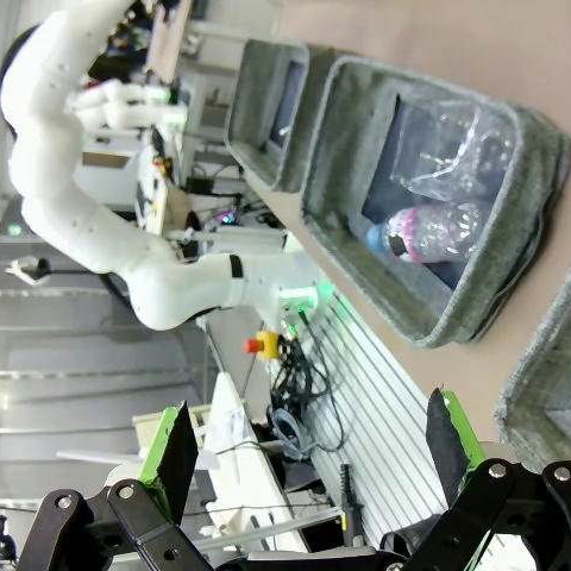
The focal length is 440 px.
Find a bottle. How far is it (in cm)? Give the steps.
Position in the image: (430, 232)
Edge pixels: (428, 205), (430, 262)
Apparent span = sqrt((430 - 428)^2 + (262 - 205)^2) = 57 px
Actual span ≈ 5.5 cm
Distance from the camera = focal length * actual span / apparent span = 440 * 5.5 / 57 = 42.5 cm
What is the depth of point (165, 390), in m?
3.76
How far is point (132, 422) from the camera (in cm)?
335.2
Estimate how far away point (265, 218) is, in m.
2.68
